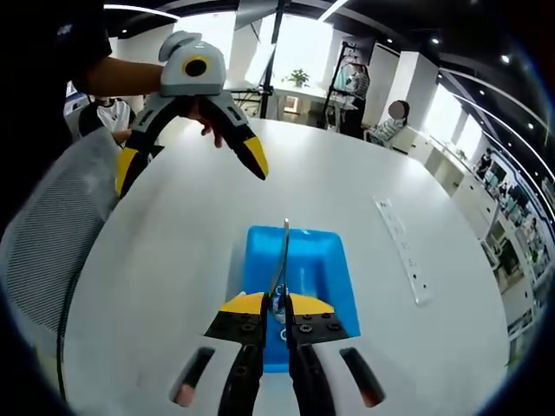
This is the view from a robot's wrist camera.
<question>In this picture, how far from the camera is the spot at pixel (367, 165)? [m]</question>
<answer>0.557 meters</answer>
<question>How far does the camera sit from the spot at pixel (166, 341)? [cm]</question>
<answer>14.3 centimeters</answer>
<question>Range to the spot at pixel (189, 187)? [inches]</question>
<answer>13.1 inches</answer>
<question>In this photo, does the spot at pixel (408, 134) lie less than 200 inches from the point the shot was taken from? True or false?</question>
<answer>True</answer>
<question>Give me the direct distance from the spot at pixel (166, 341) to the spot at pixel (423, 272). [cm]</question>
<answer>44.5 centimeters</answer>
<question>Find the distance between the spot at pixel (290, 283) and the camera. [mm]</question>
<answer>232 millimeters</answer>
